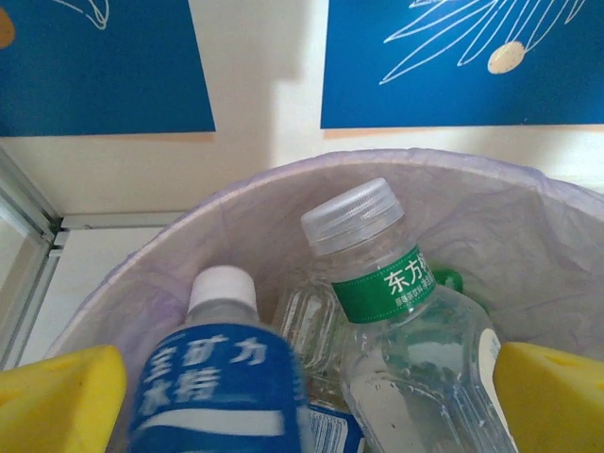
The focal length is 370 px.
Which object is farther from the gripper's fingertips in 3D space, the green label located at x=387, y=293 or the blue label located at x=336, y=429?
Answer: blue label
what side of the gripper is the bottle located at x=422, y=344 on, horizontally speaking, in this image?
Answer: right
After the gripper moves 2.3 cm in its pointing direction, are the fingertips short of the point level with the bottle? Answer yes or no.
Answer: Yes.
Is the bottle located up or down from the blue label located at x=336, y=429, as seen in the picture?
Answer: up
